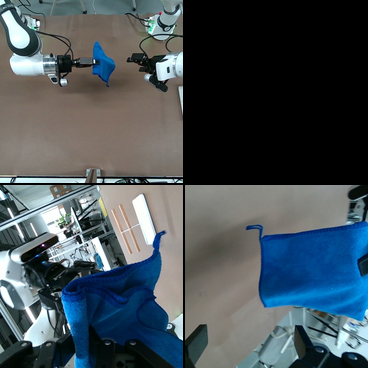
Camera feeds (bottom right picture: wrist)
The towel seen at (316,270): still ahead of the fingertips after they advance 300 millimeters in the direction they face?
No

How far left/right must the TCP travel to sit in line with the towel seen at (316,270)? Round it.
Looks like 12 centimeters to the right.

